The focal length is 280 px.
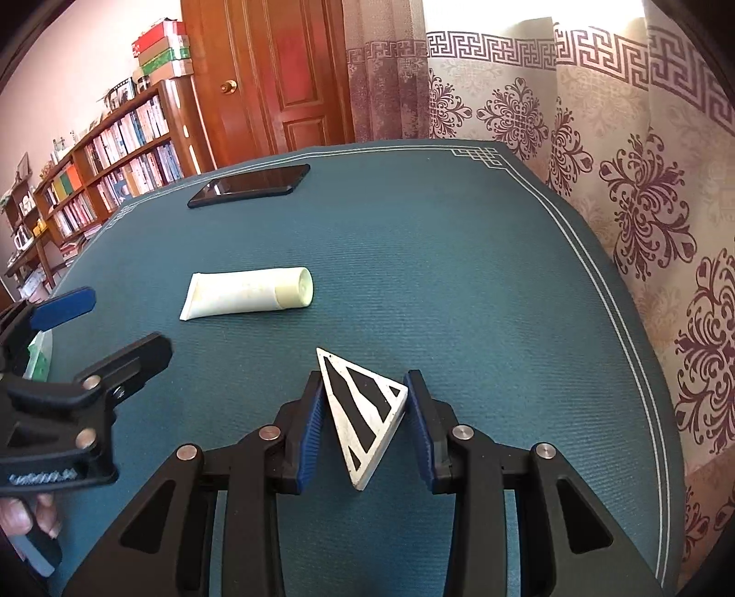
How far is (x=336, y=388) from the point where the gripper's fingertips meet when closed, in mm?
31

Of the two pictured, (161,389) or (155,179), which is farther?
(155,179)

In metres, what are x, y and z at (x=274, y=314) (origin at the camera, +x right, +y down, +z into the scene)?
(-0.056, 0.005, 0.171)

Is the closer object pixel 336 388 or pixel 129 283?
pixel 336 388

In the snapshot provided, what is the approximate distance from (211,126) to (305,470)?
1.486 meters

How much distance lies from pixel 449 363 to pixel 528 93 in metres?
0.415

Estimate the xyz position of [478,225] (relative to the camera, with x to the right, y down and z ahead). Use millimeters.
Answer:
(95, -67, 213)

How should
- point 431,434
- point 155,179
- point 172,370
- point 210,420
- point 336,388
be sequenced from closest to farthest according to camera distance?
1. point 431,434
2. point 336,388
3. point 210,420
4. point 172,370
5. point 155,179

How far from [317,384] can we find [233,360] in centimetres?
7.5

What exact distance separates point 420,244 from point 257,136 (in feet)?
4.088

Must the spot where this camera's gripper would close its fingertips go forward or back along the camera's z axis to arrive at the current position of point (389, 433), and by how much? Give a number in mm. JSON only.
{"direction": "back", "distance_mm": 36}

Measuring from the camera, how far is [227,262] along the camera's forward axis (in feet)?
0.708

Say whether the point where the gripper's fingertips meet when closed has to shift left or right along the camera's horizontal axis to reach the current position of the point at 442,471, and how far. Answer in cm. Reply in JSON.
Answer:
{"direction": "right", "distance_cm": 2.0}

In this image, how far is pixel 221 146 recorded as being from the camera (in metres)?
1.086

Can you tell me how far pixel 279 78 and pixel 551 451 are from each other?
4.446ft

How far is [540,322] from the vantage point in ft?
0.471

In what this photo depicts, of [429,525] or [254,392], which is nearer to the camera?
[429,525]

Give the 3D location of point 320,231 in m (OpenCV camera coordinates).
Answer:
(-0.035, -0.062, 0.227)

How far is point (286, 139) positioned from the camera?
1082 mm

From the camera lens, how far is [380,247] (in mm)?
204

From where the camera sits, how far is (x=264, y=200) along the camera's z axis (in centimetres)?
28.6

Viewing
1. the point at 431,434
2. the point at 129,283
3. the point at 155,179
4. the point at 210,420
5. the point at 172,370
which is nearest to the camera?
the point at 431,434

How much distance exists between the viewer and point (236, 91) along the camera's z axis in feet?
2.902

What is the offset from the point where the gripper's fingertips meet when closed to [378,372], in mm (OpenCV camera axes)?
(7, -4, 8)

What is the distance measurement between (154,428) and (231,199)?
0.274 metres

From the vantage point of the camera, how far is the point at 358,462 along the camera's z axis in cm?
8.2

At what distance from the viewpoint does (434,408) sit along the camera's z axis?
8.8 centimetres
